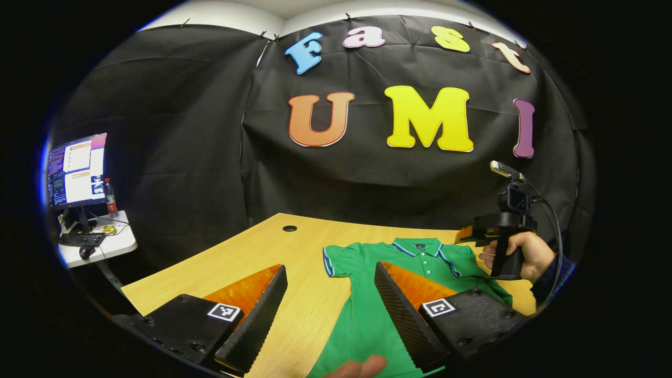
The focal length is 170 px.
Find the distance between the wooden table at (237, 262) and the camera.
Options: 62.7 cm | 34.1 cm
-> 34.1 cm
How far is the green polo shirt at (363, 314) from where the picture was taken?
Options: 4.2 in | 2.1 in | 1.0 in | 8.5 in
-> 8.5 in
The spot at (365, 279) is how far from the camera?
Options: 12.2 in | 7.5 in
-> 12.2 in
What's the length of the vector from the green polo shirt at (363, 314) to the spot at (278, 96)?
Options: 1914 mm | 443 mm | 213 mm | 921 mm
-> 921 mm
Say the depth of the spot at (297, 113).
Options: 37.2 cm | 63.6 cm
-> 63.6 cm
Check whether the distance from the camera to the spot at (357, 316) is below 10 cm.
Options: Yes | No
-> No
